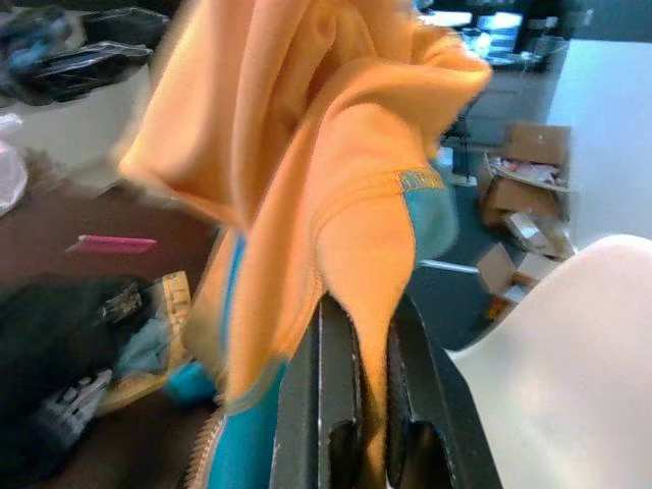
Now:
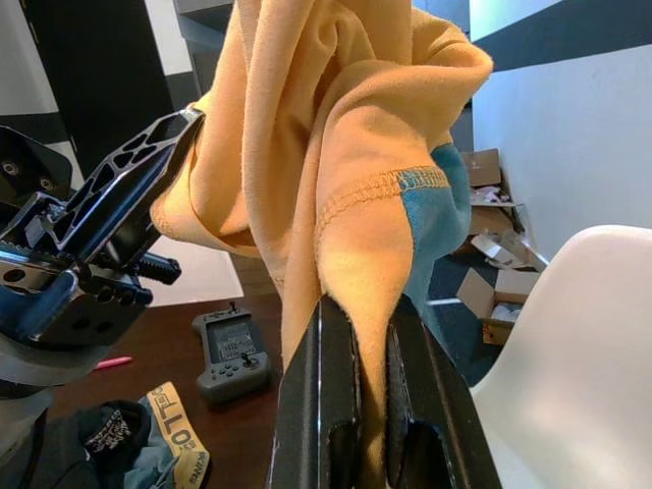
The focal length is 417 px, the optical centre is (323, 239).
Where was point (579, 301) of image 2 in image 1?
[584, 303]
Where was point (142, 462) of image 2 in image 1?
[147, 329]
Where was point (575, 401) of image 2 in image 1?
[545, 391]
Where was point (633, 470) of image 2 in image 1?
[574, 461]
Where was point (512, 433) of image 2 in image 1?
[479, 401]
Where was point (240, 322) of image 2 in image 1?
hidden
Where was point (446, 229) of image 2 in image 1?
on the gripper
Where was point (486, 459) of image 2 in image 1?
on the gripper
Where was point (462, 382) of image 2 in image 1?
on the gripper
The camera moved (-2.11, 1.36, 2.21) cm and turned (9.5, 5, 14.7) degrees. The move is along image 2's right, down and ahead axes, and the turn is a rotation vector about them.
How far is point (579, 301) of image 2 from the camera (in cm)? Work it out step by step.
Match in image 1: (584, 303)
Lens distortion: small
Corrected for the turn = (584, 303) rotated by (-9.5, -5, -14.7) degrees = (558, 307)
Disparity in x = 558 - 579 = -21 px
Pixels from centre = 558 - 323 = 235 px
Depth = (focal length · move right - pixels from centre · move ahead) / disparity = (417 · (-2.11) - 235 · 2.21) / (-21) = (-879.87 - 519.35) / (-21) = -1399.22 / (-21) = 66.6 cm
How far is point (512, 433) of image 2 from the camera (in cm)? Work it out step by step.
Match in image 1: (479, 401)
Lens distortion: small
Corrected for the turn = (479, 401) rotated by (-9.5, -5, -14.7) degrees = (495, 435)
Disparity in x = 495 - 512 = -17 px
Pixels from centre = 495 - 323 = 172 px
Depth = (focal length · move right - pixels from centre · move ahead) / disparity = (417 · (-2.11) - 172 · 2.21) / (-17) = (-879.87 - 380.12) / (-17) = -1259.99 / (-17) = 74.1 cm
